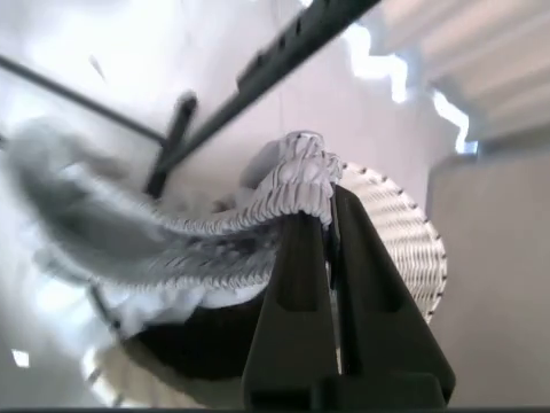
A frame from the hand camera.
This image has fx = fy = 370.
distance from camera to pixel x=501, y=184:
44.5 in
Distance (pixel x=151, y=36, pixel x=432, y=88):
37.9 in
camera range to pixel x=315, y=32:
13.0 in
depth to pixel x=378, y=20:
44.3 in
